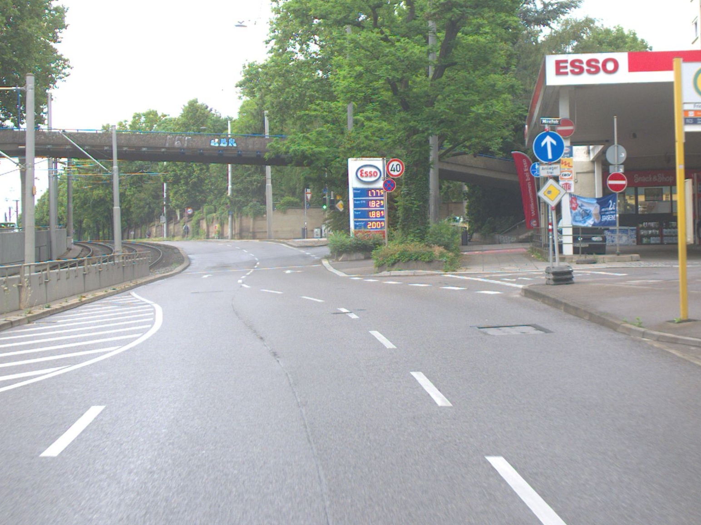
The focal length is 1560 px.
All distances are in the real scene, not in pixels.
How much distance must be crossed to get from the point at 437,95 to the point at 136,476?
40.7 m

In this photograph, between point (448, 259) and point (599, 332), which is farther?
point (448, 259)

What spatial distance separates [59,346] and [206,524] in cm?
1280

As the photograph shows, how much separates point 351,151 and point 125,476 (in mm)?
66288

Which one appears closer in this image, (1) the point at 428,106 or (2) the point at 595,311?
(2) the point at 595,311

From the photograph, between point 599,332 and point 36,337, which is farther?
point 36,337

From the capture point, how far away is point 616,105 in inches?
2220

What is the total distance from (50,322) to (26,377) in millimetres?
9970

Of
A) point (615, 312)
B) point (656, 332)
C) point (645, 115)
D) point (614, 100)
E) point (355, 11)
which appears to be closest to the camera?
point (656, 332)

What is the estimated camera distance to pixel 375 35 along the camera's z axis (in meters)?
46.1

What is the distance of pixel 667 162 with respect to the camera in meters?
76.1

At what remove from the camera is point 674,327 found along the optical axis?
19.7 meters

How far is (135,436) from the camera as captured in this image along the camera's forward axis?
11552mm

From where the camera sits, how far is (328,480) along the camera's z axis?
9.62 m

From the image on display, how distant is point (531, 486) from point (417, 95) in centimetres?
3951

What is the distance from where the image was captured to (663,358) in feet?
57.4

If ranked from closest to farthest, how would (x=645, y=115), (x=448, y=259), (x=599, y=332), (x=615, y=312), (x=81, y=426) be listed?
1. (x=81, y=426)
2. (x=599, y=332)
3. (x=615, y=312)
4. (x=448, y=259)
5. (x=645, y=115)

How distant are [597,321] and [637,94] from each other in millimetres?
32261

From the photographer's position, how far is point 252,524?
8.20 metres

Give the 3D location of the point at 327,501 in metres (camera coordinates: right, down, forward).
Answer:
(-0.13, 1.36, 8.87)

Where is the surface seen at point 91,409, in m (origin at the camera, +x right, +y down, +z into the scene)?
(-2.22, 1.25, 13.30)

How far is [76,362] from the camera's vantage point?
18234 mm

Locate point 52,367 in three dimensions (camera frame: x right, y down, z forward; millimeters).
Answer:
(-3335, 1171, 17374)
